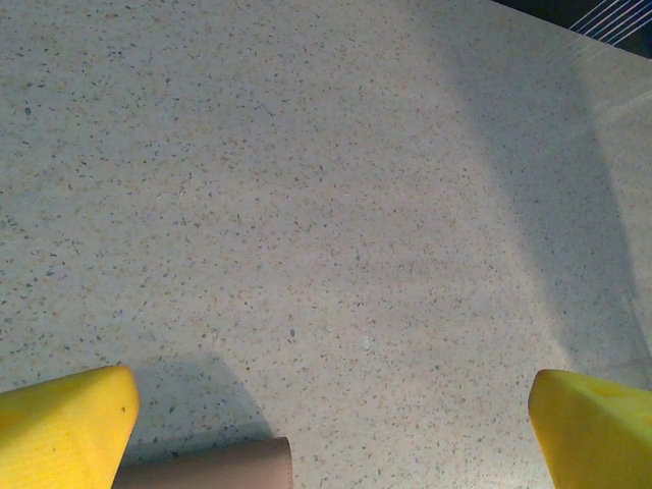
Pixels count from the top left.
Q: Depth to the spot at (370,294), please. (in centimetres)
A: Roughly 33.3 cm.
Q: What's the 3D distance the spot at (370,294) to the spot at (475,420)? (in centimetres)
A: About 14.7 cm, straight-line.
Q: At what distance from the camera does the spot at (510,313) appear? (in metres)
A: 0.397 m.
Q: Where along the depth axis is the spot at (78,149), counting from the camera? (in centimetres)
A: Roughly 26.5 cm from the viewpoint.
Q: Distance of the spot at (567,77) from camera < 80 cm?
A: yes
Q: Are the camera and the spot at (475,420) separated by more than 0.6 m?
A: no
